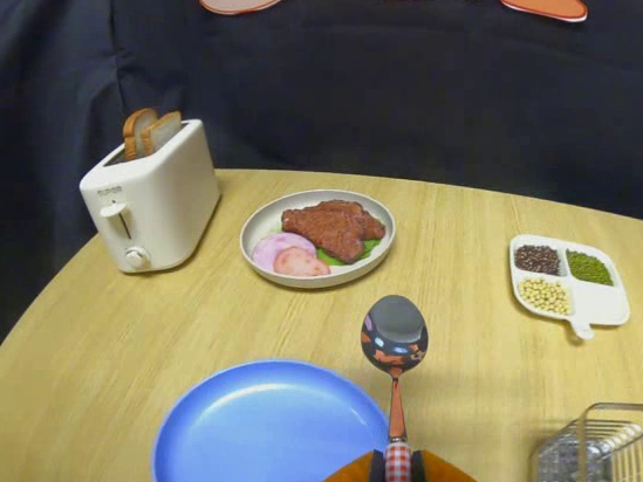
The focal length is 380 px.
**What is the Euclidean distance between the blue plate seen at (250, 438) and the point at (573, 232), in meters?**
0.55 m.

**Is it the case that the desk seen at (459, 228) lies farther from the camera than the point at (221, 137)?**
No.

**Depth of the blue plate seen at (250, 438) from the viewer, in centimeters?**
28 cm.

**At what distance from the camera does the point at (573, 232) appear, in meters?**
0.50 m.

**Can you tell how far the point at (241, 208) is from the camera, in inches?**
25 in.

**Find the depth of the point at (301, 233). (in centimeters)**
51 cm.

